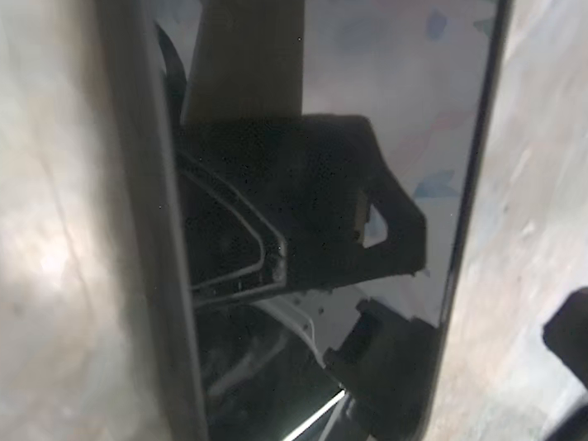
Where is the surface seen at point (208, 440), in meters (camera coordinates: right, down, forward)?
(-0.015, 0.035, 0.091)

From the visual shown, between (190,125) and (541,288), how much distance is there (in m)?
0.188

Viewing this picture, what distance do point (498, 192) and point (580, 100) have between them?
43mm

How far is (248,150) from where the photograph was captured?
0.077 meters

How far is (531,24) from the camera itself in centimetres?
14.1

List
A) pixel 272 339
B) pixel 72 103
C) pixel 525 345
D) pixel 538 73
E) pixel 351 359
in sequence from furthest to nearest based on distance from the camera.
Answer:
pixel 525 345 > pixel 538 73 > pixel 351 359 > pixel 272 339 > pixel 72 103

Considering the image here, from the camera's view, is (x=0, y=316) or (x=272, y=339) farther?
(x=272, y=339)

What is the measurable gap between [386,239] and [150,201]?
5.4 centimetres

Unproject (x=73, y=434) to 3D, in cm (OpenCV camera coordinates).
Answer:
(-3.4, 3.0, 7.9)

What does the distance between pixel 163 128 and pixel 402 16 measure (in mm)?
46

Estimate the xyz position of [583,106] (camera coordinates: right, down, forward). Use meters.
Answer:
(0.084, -0.032, 0.184)

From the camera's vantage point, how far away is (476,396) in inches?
8.44

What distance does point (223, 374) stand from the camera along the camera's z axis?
0.290 feet

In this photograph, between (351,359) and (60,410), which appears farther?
(351,359)

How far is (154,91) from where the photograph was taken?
0.064 meters

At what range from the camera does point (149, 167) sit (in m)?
0.068

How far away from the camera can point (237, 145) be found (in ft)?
0.246

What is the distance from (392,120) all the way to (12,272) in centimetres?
6.6

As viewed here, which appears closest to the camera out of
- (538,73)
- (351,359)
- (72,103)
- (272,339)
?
(72,103)

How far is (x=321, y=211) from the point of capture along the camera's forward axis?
9.3cm

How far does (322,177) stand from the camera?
91mm

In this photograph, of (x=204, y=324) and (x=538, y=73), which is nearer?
(x=204, y=324)

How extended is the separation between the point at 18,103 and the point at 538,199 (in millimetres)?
164
